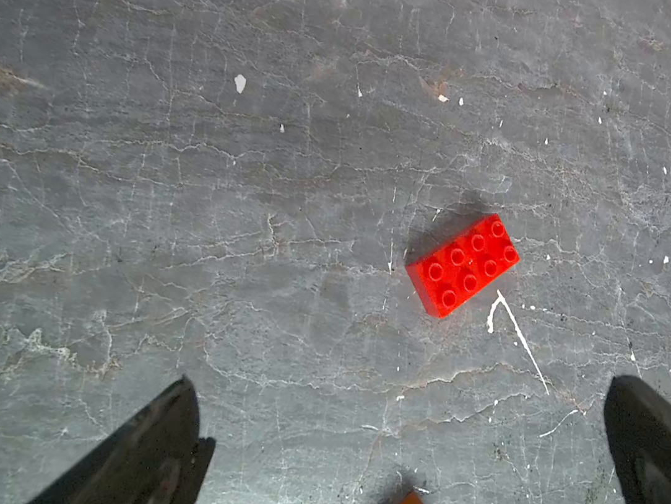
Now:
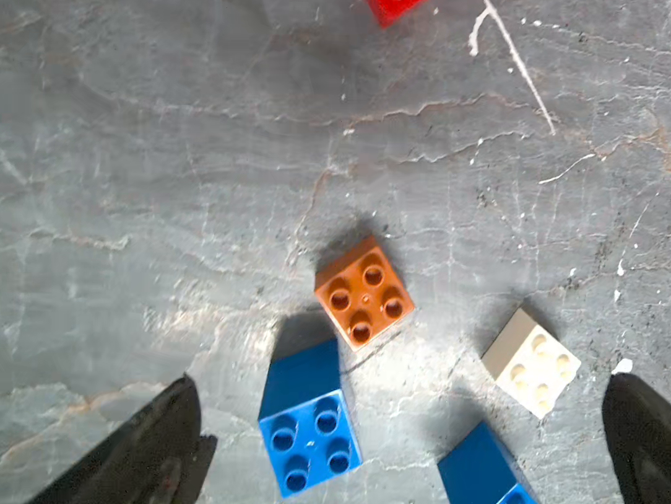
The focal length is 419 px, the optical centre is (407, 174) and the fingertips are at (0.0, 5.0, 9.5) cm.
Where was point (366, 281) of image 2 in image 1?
out of view
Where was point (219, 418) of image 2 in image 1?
out of view
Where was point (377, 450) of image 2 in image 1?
out of view
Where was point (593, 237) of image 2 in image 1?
[582, 484]
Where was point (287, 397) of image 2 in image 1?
out of view
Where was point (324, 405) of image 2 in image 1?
out of view
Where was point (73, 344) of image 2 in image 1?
out of view
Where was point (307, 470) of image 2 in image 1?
out of view
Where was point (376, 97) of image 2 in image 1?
[421, 368]
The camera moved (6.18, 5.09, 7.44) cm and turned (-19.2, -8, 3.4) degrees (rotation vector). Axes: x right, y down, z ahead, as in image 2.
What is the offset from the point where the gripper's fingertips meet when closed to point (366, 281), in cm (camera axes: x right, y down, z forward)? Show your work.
Same point in image 1: out of view, so can't triangulate
Depth ~ 17.0 cm
Right of the camera ~ -1.6 cm
Down from the camera ~ 4.1 cm
From the fingertips = (right, down, depth) - fingertips = (-1.6, 4.1, 17.0) - (0.0, 5.0, 9.5) = (-1.6, -0.9, 7.5) cm
Would the fingertips close on that exact spot? no
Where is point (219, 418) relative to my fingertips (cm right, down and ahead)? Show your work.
Same point in image 1: out of view, so can't triangulate
Depth ~ 18.6 cm
Right of the camera ~ -8.4 cm
Down from the camera ~ 10.2 cm
From the fingertips = (right, down, depth) - fingertips = (-8.4, 10.2, 18.6) - (0.0, 5.0, 9.5) = (-8.4, 5.2, 9.1) cm
Would the fingertips close on that exact spot? no
